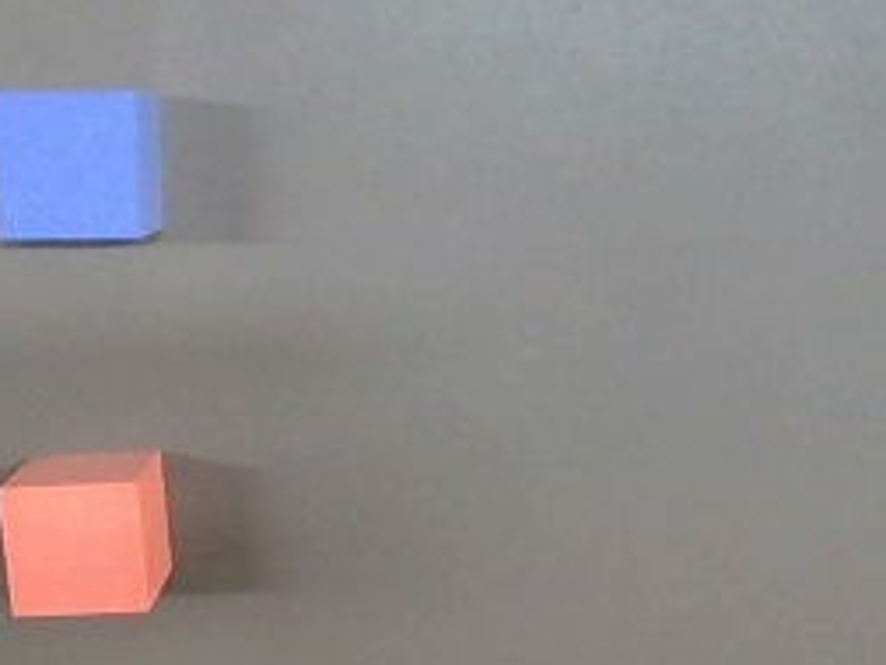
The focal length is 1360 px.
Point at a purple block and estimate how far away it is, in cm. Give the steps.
Pixel: (71, 166)
Endpoints: (75, 92), (75, 243)
Span in the image = 243 - 92 = 151 px
Real span ≈ 6.1 cm
Distance = focal length · real span / span in the image = 1360 · 6.1 / 151 = 54.9 cm
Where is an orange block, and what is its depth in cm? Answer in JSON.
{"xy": [85, 533], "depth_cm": 59.5}
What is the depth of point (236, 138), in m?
0.615
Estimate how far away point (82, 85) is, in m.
0.609
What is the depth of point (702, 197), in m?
0.621
